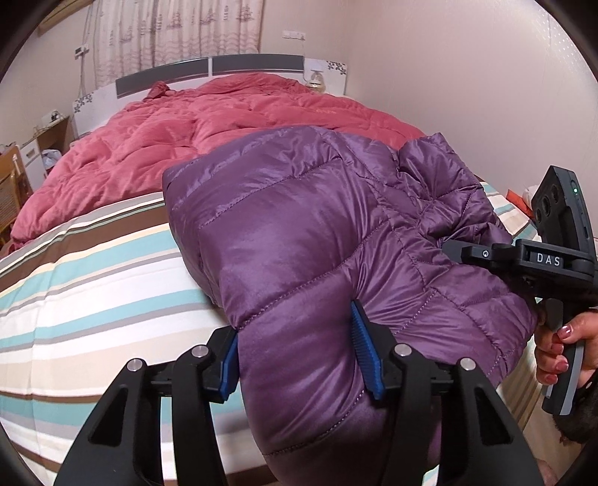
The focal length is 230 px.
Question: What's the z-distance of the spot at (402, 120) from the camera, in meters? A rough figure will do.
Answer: 1.69

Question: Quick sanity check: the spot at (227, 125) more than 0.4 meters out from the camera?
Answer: Yes

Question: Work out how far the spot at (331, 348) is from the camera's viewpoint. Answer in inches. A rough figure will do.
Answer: 4

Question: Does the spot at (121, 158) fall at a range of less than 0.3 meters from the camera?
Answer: No

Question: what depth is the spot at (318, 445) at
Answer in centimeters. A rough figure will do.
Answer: 7

